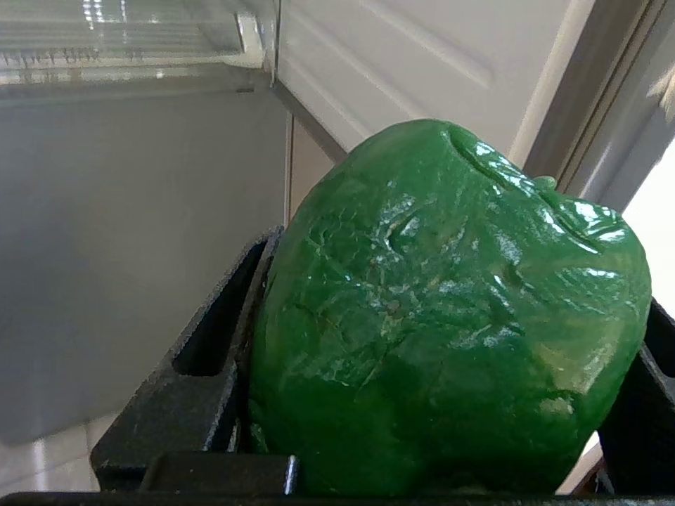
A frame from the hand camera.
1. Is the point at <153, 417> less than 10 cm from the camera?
yes
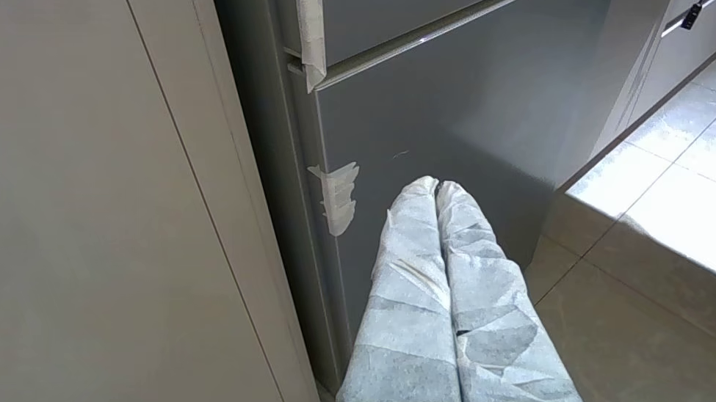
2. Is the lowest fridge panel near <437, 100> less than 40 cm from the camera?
no
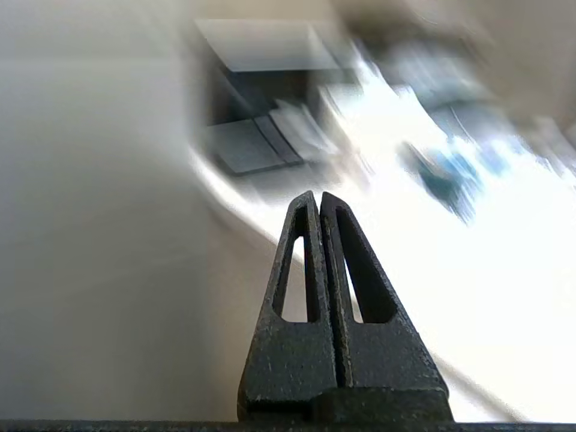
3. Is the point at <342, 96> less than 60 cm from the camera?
no
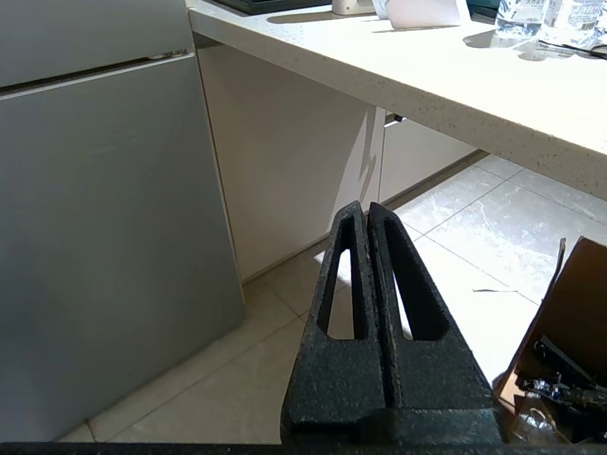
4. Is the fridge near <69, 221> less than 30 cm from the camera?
no
